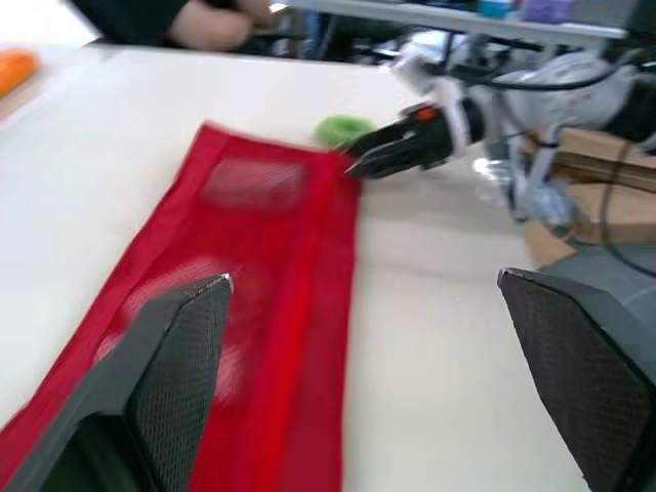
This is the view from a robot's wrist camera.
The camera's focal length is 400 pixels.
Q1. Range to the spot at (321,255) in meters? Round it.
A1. 0.31 m

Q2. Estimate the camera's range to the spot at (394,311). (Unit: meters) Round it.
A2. 0.29 m

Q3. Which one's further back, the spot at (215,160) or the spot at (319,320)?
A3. The spot at (215,160)

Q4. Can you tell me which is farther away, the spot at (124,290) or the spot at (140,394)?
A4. The spot at (124,290)

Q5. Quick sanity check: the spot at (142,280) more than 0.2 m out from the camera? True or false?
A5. True

